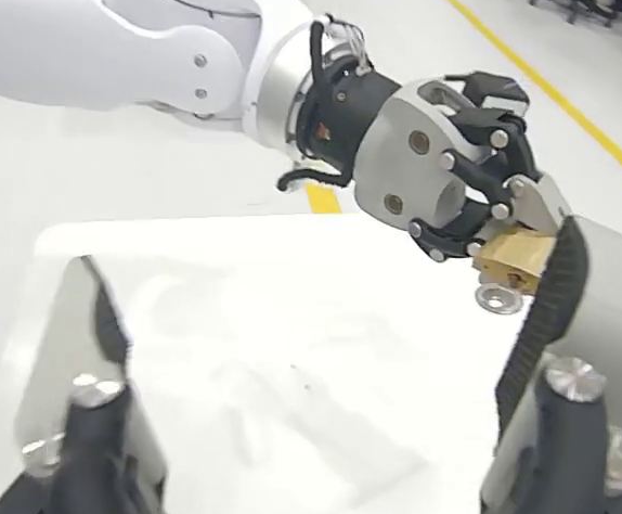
is the camera less than 270 in away from the spot at x=387, y=9
Answer:
yes
Tell me the distance between the spot at x=294, y=467 and the spot at x=275, y=201. In inches, please. Tell me briefly.
Answer:
About 54.8 in, straight-line.
distance camera the spot at x=294, y=467
In inches, please. Tell me briefly.
Answer:
That's 15.8 in.
I need to know: is the spot at x=240, y=356 nearer the camera than the spot at x=436, y=288 is?
Answer:
yes
Which is nearest the camera out of the spot at x=275, y=201 and the spot at x=585, y=99? Tell me briefly.
Answer:
That's the spot at x=275, y=201.
